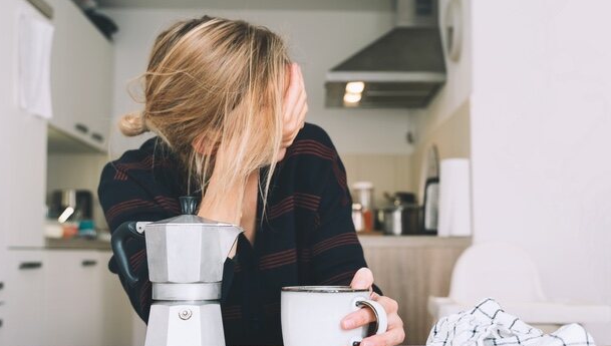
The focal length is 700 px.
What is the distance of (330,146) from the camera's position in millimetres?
1194

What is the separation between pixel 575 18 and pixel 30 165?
186 cm

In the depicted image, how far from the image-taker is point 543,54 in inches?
84.2

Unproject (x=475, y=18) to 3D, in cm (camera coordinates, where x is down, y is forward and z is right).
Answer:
(-48, 219, 53)

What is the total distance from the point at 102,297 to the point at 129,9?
1.61 meters

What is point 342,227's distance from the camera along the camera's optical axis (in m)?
1.08

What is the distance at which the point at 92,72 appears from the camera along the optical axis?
338 cm

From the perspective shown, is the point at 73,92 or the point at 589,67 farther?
the point at 73,92

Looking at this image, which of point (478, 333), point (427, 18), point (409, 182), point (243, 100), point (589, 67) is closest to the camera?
point (478, 333)

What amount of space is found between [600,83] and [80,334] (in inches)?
84.4

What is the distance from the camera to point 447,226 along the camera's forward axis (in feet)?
7.12

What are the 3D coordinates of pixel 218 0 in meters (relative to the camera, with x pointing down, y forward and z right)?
(-0.88, 3.63, -0.45)

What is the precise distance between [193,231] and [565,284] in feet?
5.35

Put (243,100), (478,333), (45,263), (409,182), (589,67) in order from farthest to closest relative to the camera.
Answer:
(409,182) → (45,263) → (589,67) → (243,100) → (478,333)

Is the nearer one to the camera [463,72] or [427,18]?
[463,72]

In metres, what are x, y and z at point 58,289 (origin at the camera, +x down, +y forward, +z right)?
(0.44, 2.68, -0.94)

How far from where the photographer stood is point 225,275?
0.81 m

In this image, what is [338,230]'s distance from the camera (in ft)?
3.52

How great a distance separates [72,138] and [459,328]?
2.76 meters

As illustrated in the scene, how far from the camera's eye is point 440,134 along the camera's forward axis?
9.10 ft

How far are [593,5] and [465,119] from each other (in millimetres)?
507

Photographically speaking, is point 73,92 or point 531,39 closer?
point 531,39

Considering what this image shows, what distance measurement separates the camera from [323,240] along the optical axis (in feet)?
3.52
